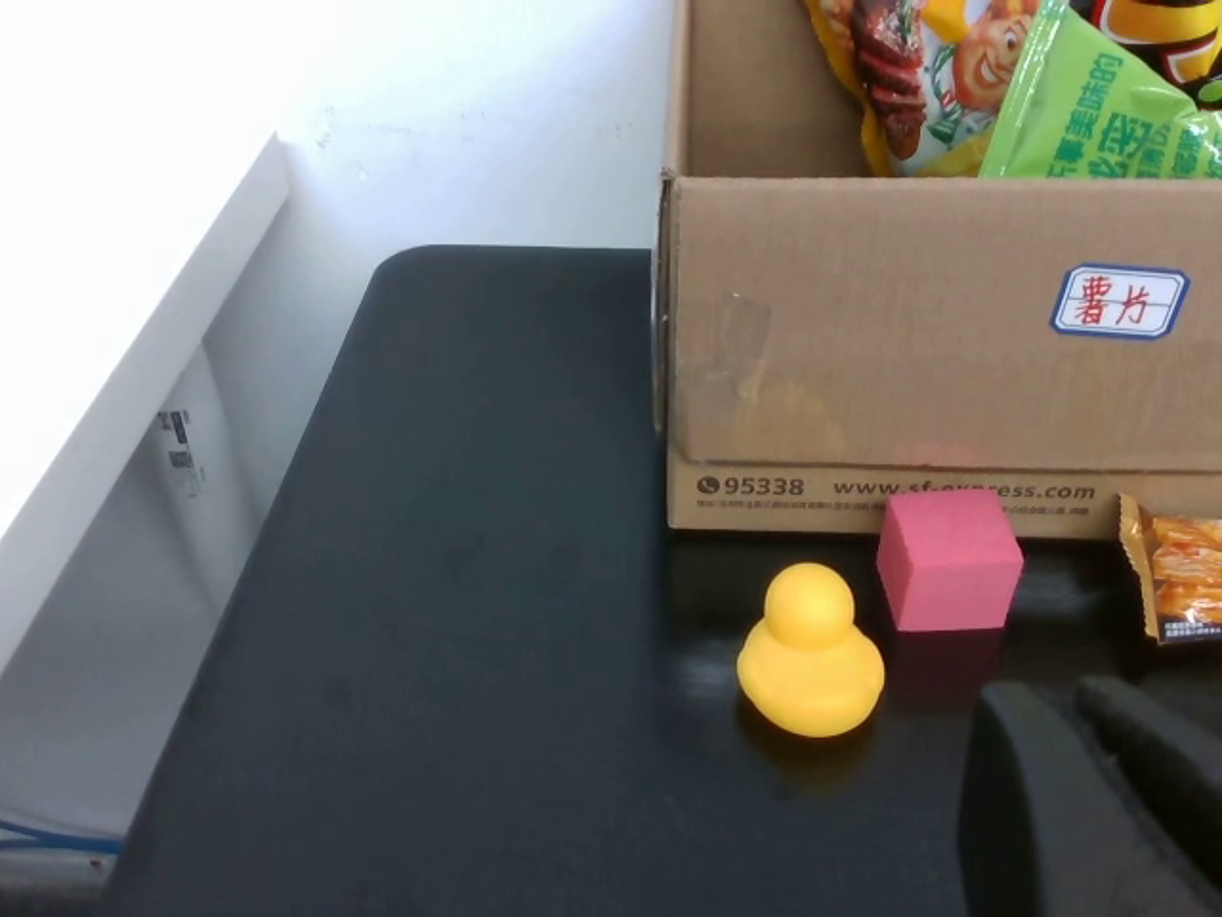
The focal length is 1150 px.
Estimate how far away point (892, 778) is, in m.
0.36
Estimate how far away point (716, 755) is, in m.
0.36
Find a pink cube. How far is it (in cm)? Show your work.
Position in the image: (948, 549)
Edges: (877, 562), (1022, 558)
Span in the image = √((1022 − 877)² + (562 − 558)²) = 145 px
Real span ≈ 5.1 cm
Depth = focal length × real span ÷ span in the image = 1150 × 5.1 ÷ 145 = 40.4 cm
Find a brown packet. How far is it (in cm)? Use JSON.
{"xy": [1173, 553], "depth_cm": 40.0}
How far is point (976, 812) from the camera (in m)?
0.11
